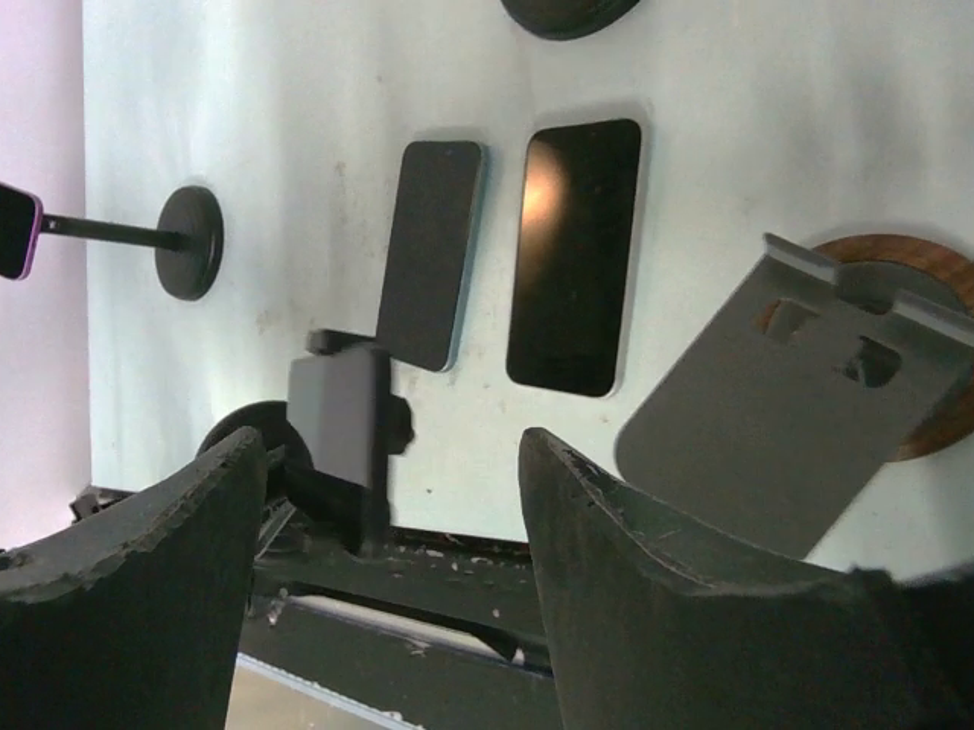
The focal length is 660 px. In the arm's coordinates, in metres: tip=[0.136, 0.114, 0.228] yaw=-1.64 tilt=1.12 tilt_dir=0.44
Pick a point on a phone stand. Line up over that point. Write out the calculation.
Phone stand: pixel (833, 353)
Where the gripper would land: (626, 419)
Offset right in the picture ≈ 0.058 m
Offset up in the picture ≈ 0.021 m
Picture right, in the arm's axes = (cos(yaw), sin(yaw)) = (cos(-1.64), sin(-1.64)) = (-0.069, -0.998)
Picture up, in the arm's axes = (-sin(yaw), cos(yaw)) = (0.998, -0.069)
Move = offset right × picture right + offset up × picture up = 0.058 × (-0.069, -0.998) + 0.021 × (0.998, -0.069) = (0.017, -0.059) m
New position = tip + move = (0.136, 0.114) + (0.017, -0.059) = (0.153, 0.055) m
Distance to move = √(0.017² + (-0.059)²) = 0.061 m
Lined up already (within 0.02 m)? 0.061 ≥ 0.02, so no
